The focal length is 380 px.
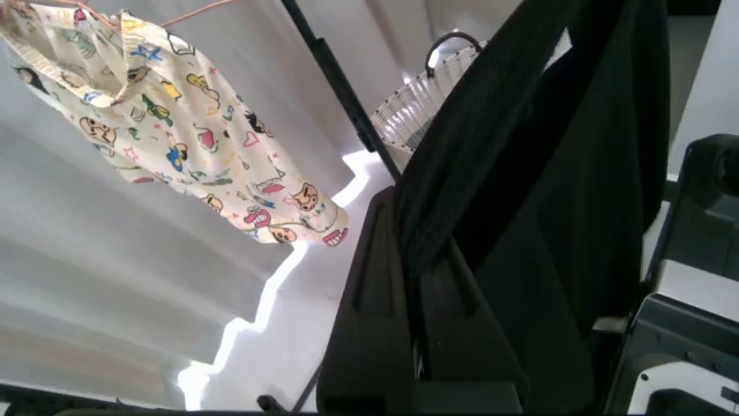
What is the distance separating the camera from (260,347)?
124.6 cm

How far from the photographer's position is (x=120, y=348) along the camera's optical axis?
113.1cm

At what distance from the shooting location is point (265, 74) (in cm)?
110.3

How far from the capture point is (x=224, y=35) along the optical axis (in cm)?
97.1

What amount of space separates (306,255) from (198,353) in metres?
0.498

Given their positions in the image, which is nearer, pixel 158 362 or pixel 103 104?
pixel 103 104

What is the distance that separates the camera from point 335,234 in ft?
2.300

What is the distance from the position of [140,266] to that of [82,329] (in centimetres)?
21.6

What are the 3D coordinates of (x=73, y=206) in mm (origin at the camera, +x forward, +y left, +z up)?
(900, 704, 14)

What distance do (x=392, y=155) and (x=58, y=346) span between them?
39.97 inches

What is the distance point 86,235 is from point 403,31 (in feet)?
4.386

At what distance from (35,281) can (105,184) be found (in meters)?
0.280

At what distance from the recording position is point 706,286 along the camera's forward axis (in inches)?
18.27

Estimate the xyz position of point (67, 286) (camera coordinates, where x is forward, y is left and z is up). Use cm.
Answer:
(95.9, 76.4, -18.9)

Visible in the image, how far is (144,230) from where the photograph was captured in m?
1.056

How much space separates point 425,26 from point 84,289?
1.585m

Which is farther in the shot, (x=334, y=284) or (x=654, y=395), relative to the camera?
(x=334, y=284)

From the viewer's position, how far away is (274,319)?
1.285 metres

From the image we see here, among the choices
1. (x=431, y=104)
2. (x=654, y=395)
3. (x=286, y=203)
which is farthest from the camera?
(x=431, y=104)

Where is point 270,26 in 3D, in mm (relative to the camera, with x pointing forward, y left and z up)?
(1087, 276, 540)

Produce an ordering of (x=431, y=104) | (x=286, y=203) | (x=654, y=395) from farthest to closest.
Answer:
(x=431, y=104) → (x=286, y=203) → (x=654, y=395)

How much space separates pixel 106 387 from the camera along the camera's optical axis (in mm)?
1131
